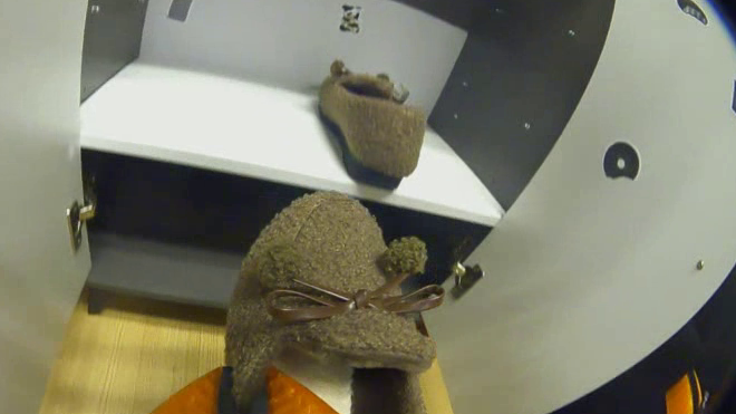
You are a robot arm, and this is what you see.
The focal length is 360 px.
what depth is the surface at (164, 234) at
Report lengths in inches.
16 in.
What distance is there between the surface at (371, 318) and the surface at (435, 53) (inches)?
22 in.
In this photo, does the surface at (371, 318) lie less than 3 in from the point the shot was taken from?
No.
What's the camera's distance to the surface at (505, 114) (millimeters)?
556 mm.
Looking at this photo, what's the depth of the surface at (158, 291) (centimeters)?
34 cm.
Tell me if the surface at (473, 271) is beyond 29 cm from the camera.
Yes.
